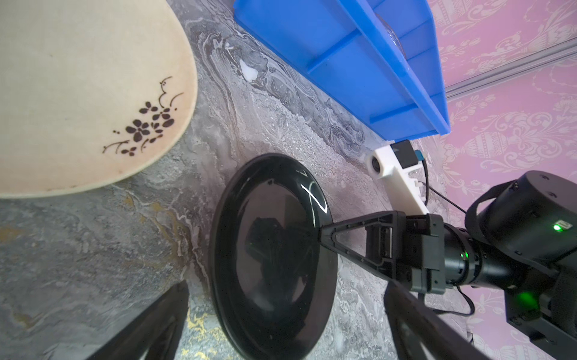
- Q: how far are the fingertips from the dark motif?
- approx 5.0 in
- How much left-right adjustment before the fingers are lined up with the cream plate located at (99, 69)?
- Just about 4.5 in to the left.
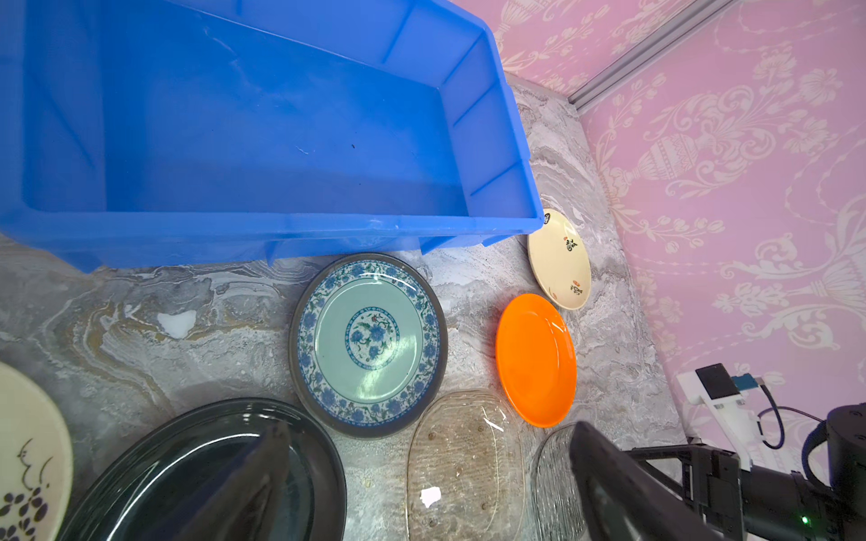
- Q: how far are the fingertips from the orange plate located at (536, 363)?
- approx 13.4 in
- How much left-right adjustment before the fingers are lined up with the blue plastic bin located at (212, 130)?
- Just about 7.0 in to the left.
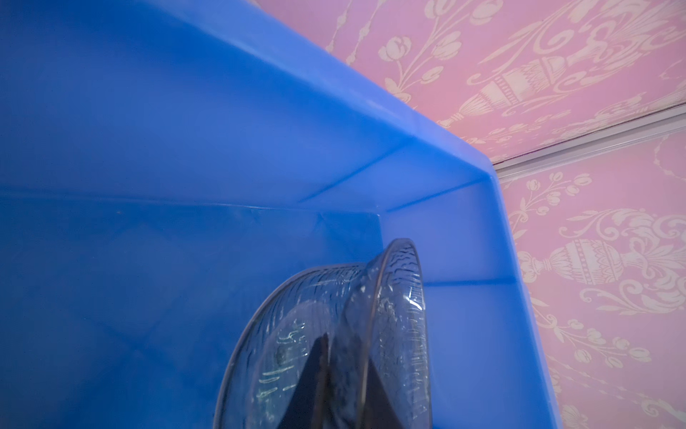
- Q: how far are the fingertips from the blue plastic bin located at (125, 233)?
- approx 3.9 in
